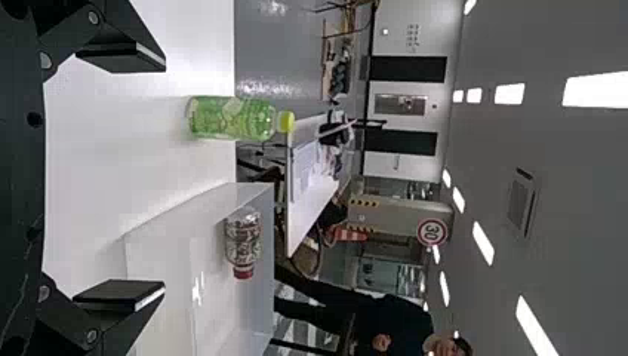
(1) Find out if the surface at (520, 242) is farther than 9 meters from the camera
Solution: No
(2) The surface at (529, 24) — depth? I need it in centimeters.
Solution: 437.3 centimeters
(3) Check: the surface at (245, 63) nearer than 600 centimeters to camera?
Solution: Yes
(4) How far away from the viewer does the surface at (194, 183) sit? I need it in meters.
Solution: 0.498 meters
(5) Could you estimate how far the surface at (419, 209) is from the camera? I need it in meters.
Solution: 7.596 meters
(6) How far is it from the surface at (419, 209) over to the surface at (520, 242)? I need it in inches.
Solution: 147.0 inches
